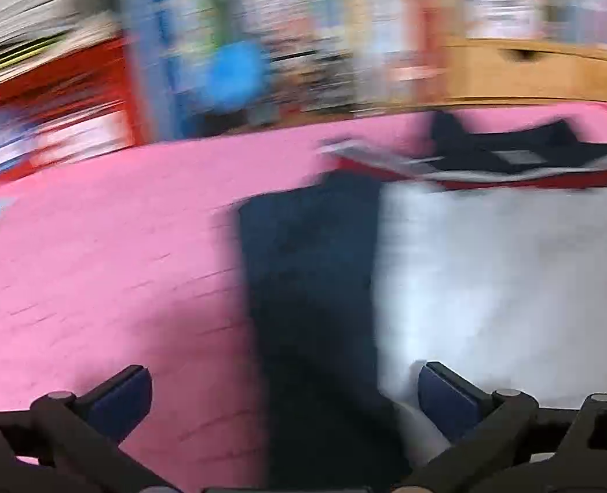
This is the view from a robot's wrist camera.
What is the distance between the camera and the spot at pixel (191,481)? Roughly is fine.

Somewhere near 139 mm.

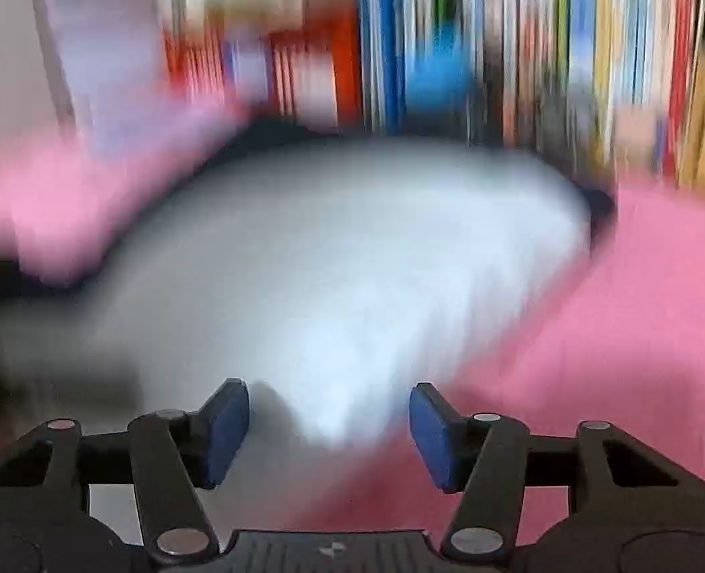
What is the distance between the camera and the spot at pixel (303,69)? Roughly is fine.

Somewhere near 569 mm.

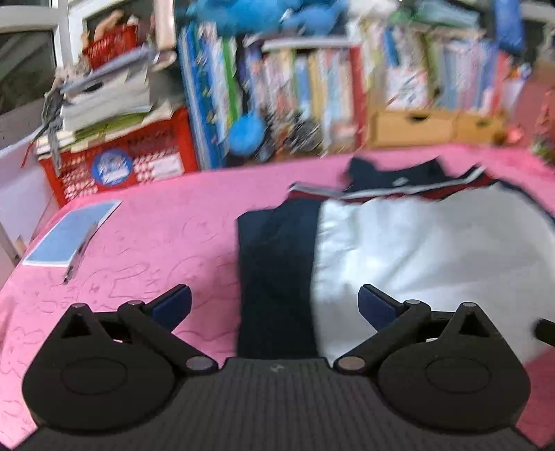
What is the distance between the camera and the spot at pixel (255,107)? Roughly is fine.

Somewhere near 470 mm.

